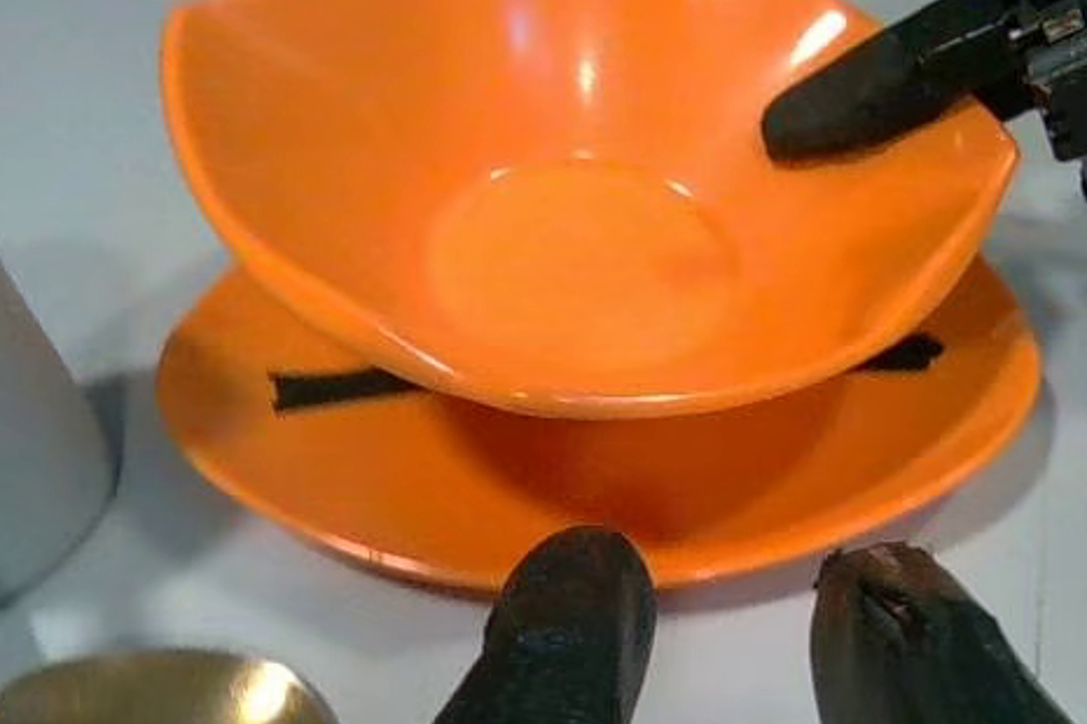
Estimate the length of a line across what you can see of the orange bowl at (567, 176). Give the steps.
Physical span ≈ 17.8 cm
Edge pixels: (185, 176), (1008, 176)
Span in pixels = 1008 − 185 = 823 px
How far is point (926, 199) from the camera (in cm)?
23.8
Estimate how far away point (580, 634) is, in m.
0.073
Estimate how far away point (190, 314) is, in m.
0.260
